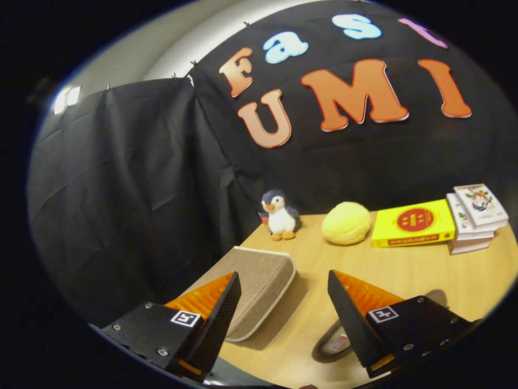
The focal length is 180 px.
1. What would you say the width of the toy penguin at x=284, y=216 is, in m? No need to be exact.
0.12 m
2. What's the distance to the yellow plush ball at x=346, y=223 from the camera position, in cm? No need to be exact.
54 cm
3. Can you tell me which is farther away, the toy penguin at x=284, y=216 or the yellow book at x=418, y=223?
the toy penguin
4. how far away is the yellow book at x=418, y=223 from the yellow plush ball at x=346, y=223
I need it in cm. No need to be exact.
25 cm
